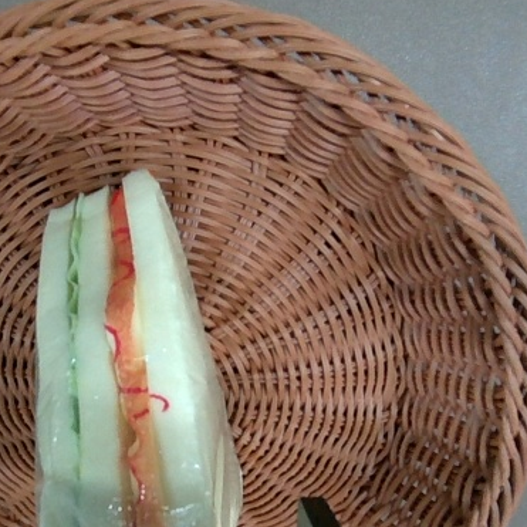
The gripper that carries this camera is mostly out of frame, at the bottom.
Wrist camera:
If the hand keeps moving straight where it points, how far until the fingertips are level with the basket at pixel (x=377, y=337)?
0.080m.

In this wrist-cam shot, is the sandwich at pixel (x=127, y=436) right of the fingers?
Nope.

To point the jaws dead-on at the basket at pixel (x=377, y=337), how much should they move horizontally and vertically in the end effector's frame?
0.085m to the right and 0.036m up.

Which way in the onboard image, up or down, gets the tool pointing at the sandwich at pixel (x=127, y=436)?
Up.

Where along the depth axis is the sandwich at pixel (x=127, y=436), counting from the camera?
0.156m.

